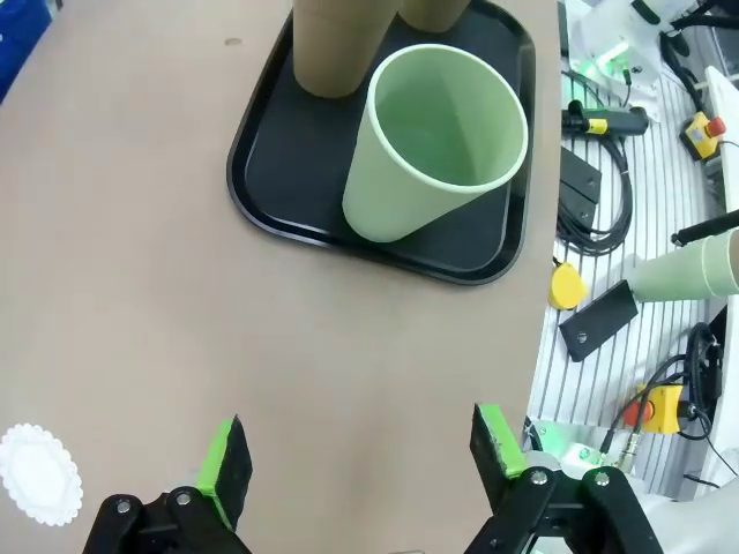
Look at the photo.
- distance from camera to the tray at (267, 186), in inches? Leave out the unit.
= 12.9
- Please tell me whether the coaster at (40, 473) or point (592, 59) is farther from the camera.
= point (592, 59)
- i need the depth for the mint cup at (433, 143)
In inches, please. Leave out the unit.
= 10.8
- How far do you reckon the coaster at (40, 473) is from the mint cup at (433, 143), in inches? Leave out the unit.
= 16.6
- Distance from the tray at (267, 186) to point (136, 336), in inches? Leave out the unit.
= 6.3
